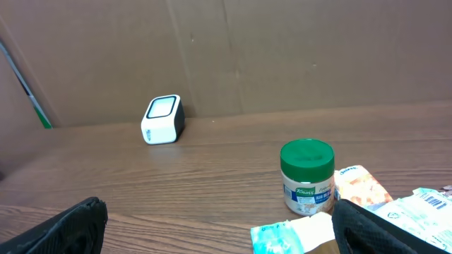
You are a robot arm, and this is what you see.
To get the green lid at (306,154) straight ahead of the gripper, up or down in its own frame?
down
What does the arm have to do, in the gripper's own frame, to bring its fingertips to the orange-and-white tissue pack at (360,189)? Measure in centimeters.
17.5cm right, 12.5cm down and 16.2cm forward
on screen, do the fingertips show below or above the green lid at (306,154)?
below
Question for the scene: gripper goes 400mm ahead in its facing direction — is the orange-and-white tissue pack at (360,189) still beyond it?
no
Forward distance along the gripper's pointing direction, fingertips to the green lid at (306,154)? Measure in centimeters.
approx. 17.3cm
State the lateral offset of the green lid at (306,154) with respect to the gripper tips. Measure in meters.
0.102m right
